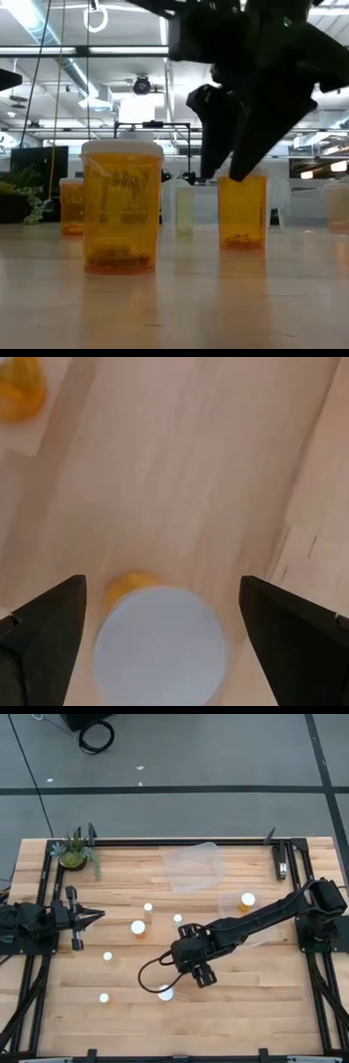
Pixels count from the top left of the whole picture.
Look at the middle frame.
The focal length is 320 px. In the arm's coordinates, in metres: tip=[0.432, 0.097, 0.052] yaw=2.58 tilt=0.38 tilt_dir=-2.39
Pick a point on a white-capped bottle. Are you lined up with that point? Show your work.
White-capped bottle: pixel (159, 636)
Where the gripper would land: (169, 587)
Offset right in the image ~ -0.006 m
Offset up in the image ~ -0.013 m
Image right, in the arm's axes = (cos(yaw), sin(yaw)) = (cos(2.58), sin(2.58)) = (-0.846, 0.533)
Image up, in the arm's axes = (-sin(yaw), cos(yaw)) = (-0.533, -0.846)
Move = offset right * image right + offset up * image up = -0.006 * (-0.846, 0.533) + (-0.013) * (-0.533, -0.846) = (0.012, 0.008) m
New position = tip + move = (0.432, 0.097) + (0.012, 0.008) = (0.444, 0.105) m
Length of the move = sqrt(0.012**2 + 0.008**2) = 0.014 m
Lined up (within 0.02 m)? 0.014 < 0.02, so yes
